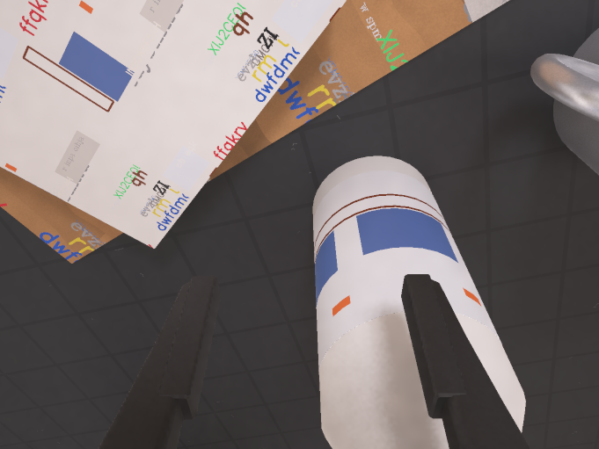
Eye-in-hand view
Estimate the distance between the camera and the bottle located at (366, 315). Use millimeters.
138 mm from the camera.

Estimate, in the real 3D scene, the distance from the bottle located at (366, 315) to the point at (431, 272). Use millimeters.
My estimate is 28 mm.

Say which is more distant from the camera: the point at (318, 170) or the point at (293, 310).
My answer is the point at (293, 310).

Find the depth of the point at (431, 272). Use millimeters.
It's about 148 mm away.

